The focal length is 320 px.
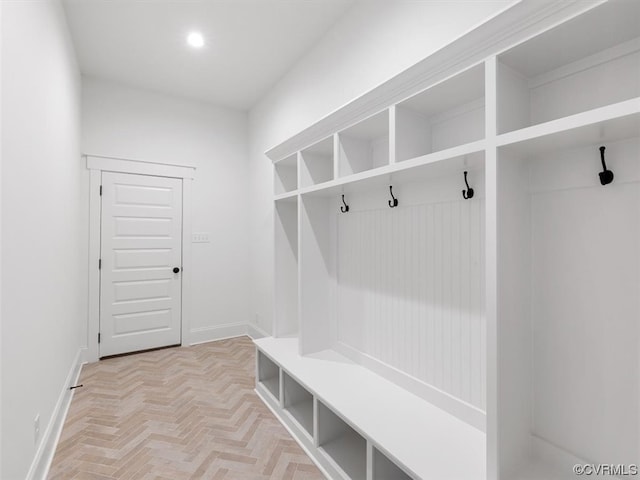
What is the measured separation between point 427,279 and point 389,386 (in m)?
0.69

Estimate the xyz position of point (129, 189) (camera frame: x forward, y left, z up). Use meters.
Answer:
(3.64, 2.15, 0.57)

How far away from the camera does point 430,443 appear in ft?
4.52

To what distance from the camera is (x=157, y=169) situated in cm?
378

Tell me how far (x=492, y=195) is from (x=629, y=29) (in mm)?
630

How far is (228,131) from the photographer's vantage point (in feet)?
13.9

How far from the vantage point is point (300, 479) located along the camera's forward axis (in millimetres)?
1733

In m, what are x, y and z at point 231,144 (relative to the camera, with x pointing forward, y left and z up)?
(4.24, 1.16, 1.25)

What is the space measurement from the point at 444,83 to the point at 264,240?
2.81m

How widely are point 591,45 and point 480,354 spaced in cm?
127

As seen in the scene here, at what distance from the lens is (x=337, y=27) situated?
8.44ft

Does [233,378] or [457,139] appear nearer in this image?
[457,139]

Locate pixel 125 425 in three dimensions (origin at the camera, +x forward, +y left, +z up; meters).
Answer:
(2.27, 1.36, -1.30)

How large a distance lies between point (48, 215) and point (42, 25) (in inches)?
43.8

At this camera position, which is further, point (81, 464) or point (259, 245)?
point (259, 245)

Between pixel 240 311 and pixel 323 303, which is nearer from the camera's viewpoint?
pixel 323 303

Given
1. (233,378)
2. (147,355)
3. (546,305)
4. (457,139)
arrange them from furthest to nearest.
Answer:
(147,355)
(233,378)
(457,139)
(546,305)

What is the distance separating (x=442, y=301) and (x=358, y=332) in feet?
2.52

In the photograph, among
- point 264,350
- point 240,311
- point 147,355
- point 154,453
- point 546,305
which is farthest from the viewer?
point 240,311

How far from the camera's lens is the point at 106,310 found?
3.53m

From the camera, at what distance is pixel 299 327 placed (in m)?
2.38

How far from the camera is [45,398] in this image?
1946mm

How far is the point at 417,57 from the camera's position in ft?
6.07
